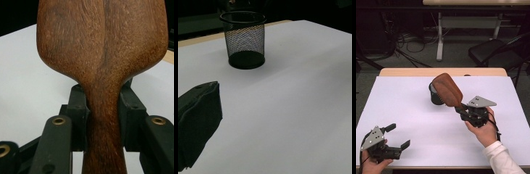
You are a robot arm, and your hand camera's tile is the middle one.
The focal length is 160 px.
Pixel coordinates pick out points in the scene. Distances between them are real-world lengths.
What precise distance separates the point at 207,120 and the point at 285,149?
13.8cm

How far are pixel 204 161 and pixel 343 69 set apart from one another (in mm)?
323

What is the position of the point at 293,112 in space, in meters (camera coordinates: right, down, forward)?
(0.046, 0.039, 0.244)

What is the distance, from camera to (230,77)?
12.73 inches

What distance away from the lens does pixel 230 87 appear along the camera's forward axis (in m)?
0.30

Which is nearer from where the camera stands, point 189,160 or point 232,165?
point 189,160

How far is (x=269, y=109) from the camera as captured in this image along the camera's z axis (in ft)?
0.82

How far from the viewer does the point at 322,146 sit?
0.19m

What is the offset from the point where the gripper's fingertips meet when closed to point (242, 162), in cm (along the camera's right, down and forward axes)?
(-5.2, 7.9, 7.4)

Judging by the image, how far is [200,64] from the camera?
14.38 inches

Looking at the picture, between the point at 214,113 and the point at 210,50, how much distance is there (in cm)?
37.0

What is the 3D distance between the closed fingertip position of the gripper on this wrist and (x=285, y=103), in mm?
152

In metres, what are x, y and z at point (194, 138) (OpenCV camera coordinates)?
(-0.030, 0.022, 0.072)

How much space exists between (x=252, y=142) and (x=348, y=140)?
127 millimetres

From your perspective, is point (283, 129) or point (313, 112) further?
point (313, 112)

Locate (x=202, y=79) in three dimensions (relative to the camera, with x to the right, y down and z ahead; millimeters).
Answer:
(-117, -15, 319)

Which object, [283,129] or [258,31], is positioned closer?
[283,129]

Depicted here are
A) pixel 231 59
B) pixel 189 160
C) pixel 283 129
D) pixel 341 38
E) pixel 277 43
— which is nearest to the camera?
pixel 189 160

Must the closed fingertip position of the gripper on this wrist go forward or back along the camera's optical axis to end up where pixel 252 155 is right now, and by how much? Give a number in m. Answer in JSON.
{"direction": "forward", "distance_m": 0.080}

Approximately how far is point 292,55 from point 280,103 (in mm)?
188

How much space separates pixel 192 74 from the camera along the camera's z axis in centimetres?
33.3

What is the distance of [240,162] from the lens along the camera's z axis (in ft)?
0.60

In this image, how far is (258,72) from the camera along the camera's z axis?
0.34 meters

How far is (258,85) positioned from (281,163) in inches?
6.13

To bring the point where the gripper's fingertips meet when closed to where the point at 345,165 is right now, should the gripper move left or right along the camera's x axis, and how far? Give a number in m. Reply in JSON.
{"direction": "right", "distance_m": 0.067}

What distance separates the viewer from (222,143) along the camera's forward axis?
0.673 feet

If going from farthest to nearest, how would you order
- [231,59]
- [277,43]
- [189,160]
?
[277,43] > [231,59] > [189,160]
